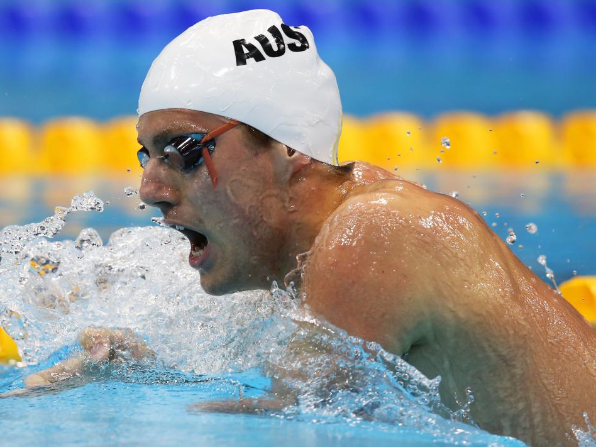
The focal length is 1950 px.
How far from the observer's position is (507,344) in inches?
149

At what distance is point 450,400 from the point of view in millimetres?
3895

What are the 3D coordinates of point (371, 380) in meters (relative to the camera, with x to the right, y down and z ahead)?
(0.14, 0.30, 3.78)

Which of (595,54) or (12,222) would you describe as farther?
(595,54)

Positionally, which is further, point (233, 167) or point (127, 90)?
point (127, 90)

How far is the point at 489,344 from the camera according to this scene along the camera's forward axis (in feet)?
12.4

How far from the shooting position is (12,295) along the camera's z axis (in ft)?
17.8

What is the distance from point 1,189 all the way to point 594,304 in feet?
21.9

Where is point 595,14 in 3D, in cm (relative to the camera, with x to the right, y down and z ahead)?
(414, -291, 2719)

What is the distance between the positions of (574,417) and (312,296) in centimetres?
60

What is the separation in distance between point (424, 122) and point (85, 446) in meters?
13.0

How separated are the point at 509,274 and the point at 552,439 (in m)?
0.34

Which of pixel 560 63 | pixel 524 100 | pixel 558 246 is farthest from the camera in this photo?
pixel 560 63

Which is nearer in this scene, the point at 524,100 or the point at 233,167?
the point at 233,167

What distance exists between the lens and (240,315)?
4.93 m

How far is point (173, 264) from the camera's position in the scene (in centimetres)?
556

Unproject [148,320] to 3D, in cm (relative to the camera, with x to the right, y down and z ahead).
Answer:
(-40, 26, 526)

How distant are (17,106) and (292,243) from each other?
15369mm

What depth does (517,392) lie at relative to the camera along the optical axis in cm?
383

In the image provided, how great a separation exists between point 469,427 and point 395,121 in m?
11.5

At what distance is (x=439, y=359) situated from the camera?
3.83 m

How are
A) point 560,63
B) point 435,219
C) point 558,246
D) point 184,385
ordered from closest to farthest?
1. point 435,219
2. point 184,385
3. point 558,246
4. point 560,63

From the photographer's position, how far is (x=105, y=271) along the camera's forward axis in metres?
5.65
